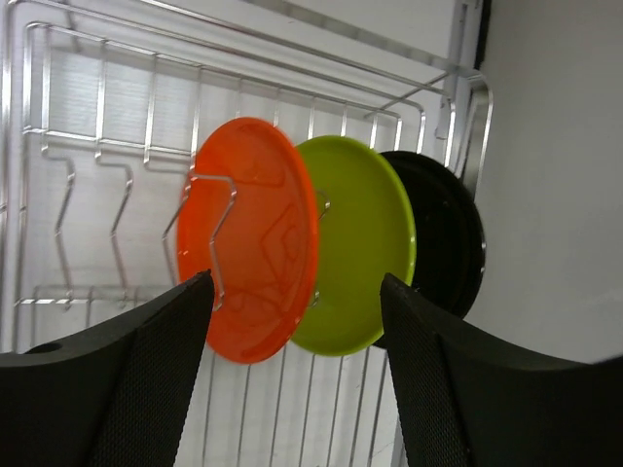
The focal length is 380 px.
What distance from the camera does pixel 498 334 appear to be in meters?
0.426

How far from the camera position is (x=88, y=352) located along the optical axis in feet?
0.233

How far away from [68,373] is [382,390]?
1.310ft

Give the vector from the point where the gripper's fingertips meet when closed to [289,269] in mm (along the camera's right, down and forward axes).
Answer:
(-6, 0, 59)

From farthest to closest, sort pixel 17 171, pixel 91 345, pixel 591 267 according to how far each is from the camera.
pixel 591 267 → pixel 17 171 → pixel 91 345

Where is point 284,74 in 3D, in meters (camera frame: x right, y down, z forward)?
(-0.022, -0.137, 0.315)

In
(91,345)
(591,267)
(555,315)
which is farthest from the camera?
(555,315)

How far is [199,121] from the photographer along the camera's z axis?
0.964 feet

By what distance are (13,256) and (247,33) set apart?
0.772ft

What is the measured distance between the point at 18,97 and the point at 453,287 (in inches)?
12.20

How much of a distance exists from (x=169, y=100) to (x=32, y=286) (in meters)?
0.165

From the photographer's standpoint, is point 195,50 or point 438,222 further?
point 195,50

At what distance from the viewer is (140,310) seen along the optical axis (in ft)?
0.329

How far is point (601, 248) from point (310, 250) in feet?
0.978

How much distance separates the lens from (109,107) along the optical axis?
0.876 ft

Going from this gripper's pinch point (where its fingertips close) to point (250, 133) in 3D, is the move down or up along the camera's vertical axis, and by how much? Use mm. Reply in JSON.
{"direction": "up", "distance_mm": 80}

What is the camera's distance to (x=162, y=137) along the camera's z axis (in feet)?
0.934

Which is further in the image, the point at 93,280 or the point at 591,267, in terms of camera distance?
the point at 591,267

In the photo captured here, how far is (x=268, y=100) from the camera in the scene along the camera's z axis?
12.37 inches

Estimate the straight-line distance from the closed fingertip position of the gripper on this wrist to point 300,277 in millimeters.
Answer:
47

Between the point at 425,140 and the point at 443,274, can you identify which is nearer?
the point at 443,274

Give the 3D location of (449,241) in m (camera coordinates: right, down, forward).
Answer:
(0.092, 0.002, 0.254)

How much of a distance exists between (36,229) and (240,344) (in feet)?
0.547

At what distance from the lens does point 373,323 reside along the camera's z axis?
0.770ft

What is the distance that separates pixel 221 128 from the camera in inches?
9.71

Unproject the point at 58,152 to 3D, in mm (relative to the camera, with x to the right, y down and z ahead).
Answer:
(-174, -60, 259)

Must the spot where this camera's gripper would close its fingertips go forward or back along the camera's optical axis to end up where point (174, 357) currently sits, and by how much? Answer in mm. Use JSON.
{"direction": "back", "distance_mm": 44}
